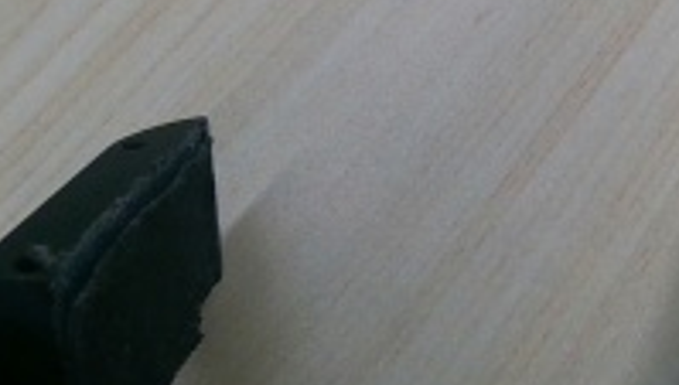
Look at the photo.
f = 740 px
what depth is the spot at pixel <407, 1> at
The spot at pixel <407, 1> sits about 12.2 cm away.
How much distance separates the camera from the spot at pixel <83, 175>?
Roughly 8.0 cm from the viewpoint.
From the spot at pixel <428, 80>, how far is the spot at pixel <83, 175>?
The distance is about 5.6 cm.
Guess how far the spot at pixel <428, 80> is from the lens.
Around 11.6 cm.
